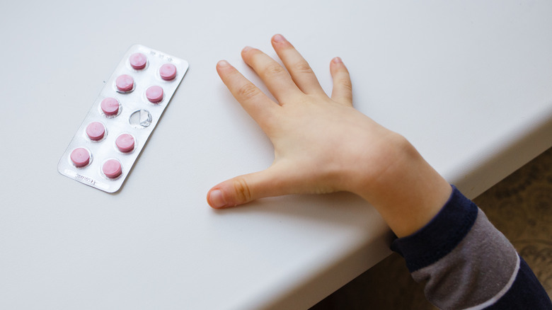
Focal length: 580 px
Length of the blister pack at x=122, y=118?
About 9.2 cm.
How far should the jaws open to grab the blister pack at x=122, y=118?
About 3.8 cm.
